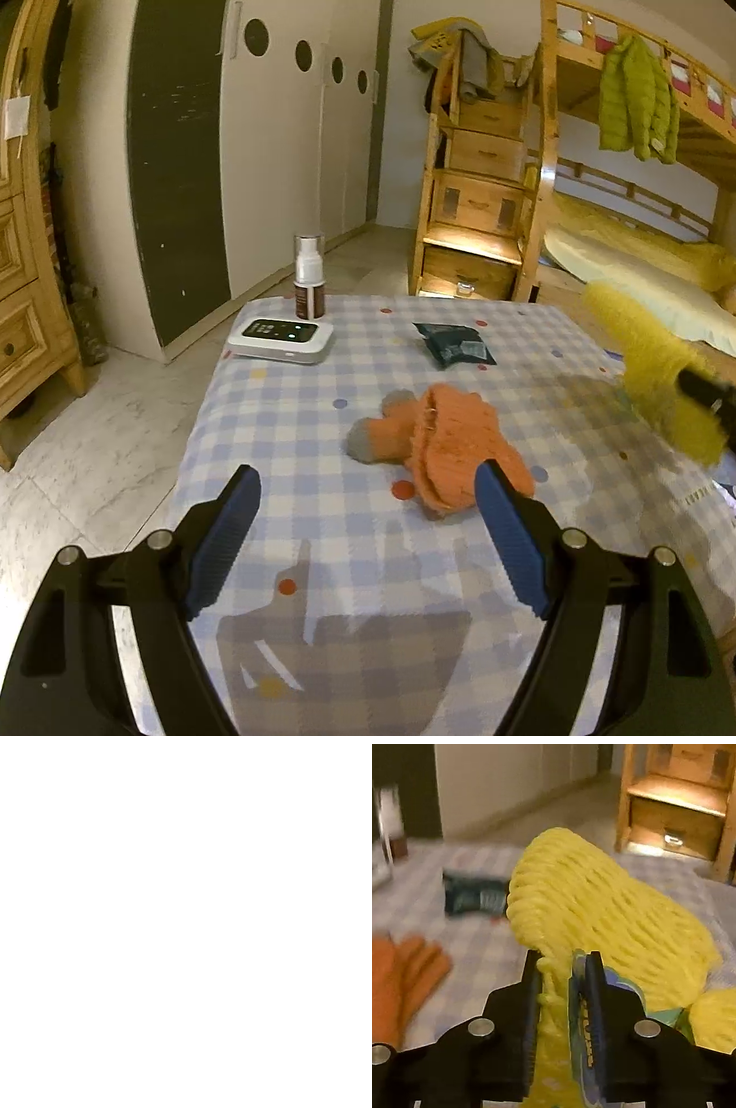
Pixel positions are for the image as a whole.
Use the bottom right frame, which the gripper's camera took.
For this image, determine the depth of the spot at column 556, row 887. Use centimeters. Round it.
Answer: 14 centimeters
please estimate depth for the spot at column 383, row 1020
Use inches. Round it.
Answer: 7 inches
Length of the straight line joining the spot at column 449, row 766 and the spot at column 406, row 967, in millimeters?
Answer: 1191 millimeters
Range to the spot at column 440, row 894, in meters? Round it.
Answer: 0.34 meters
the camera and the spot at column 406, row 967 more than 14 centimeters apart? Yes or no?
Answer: Yes
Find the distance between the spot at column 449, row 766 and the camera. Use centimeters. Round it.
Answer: 119 centimeters
